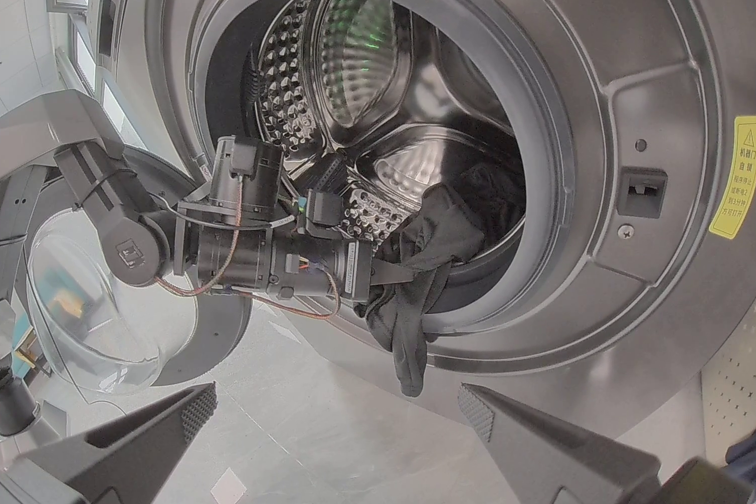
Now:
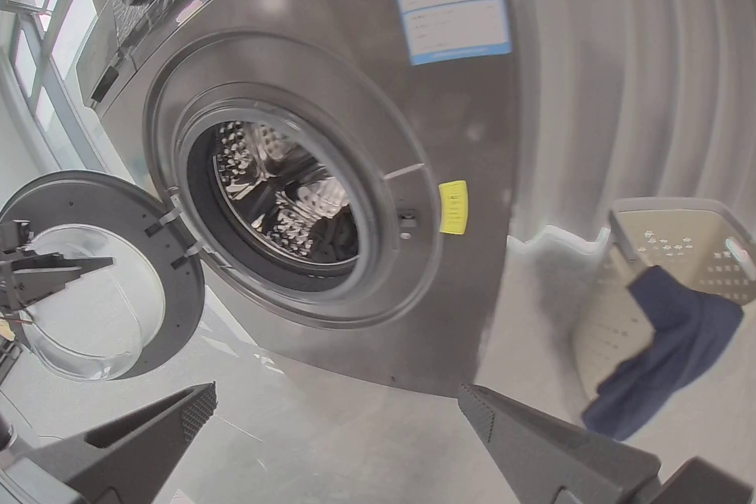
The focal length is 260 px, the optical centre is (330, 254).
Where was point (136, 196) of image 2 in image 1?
[152, 170]
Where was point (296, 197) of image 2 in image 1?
[371, 174]
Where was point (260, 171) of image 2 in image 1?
[325, 139]
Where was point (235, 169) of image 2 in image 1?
[294, 138]
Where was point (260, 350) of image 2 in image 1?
[321, 360]
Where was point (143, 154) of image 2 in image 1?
[159, 113]
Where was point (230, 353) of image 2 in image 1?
[286, 359]
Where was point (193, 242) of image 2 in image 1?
hidden
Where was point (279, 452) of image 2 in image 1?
[330, 491]
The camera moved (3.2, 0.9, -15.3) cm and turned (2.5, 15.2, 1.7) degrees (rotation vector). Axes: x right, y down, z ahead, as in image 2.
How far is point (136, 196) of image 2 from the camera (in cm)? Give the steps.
In image 1: (152, 170)
Lens distortion: too large to triangulate
Depth by eye ≈ 36.4 cm
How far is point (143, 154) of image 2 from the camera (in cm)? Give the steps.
In image 1: (159, 113)
Lens distortion: too large to triangulate
Depth by eye ≈ 35.4 cm
